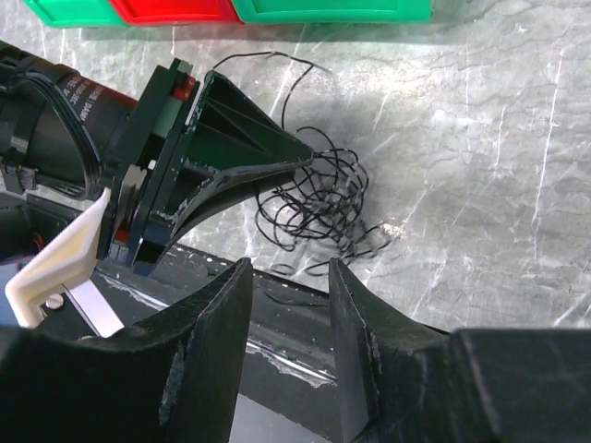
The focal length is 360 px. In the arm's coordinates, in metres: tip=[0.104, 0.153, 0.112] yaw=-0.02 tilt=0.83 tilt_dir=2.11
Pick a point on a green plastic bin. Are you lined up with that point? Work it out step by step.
Green plastic bin: at (58, 13)
Going straight down, the gripper lands at: (380, 219)
Error right in the image ≈ -0.294 m
Error up in the image ≈ 0.169 m
Image right, in the arm's axes = (cos(yaw), sin(yaw)) = (cos(-0.02), sin(-0.02)) = (1.000, -0.020)
Image up, in the arm's axes = (-sin(yaw), cos(yaw)) = (0.020, 1.000)
Move = error right × image right + error up × image up = -0.294 × (1.000, -0.020) + 0.169 × (0.020, 1.000) = (-0.291, 0.175) m
Goal = tip + move = (0.104, 0.153) + (-0.291, 0.175) = (-0.187, 0.328) m
Distance to move = √((-0.291)² + 0.175²) = 0.340 m
Lined up (within 0.02 m)? 0.340 ≥ 0.02, so no
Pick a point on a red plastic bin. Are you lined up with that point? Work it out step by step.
Red plastic bin: at (224, 13)
Going straight down, the gripper lands at: (380, 219)
Error right in the image ≈ -0.100 m
Error up in the image ≈ 0.135 m
Image right, in the arm's axes = (cos(yaw), sin(yaw)) = (cos(-0.02), sin(-0.02)) = (1.000, -0.020)
Image up, in the arm's axes = (-sin(yaw), cos(yaw)) = (0.020, 1.000)
Move = error right × image right + error up × image up = -0.100 × (1.000, -0.020) + 0.135 × (0.020, 1.000) = (-0.097, 0.137) m
Goal = tip + move = (0.104, 0.153) + (-0.097, 0.137) = (0.007, 0.290) m
Distance to move = √((-0.097)² + 0.137²) = 0.168 m
Lined up (within 0.02 m)? 0.168 ≥ 0.02, so no
